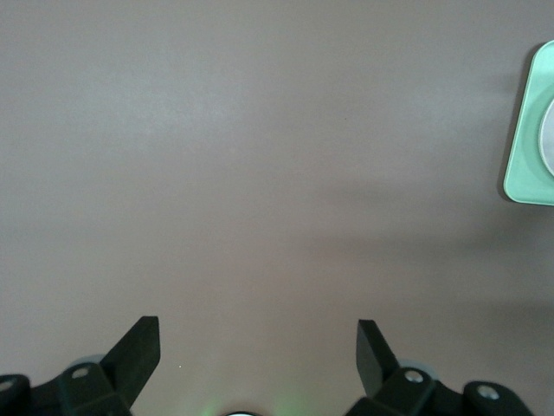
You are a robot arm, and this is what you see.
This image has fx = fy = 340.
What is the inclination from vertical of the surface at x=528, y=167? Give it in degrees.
90
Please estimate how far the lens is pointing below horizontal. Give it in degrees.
80
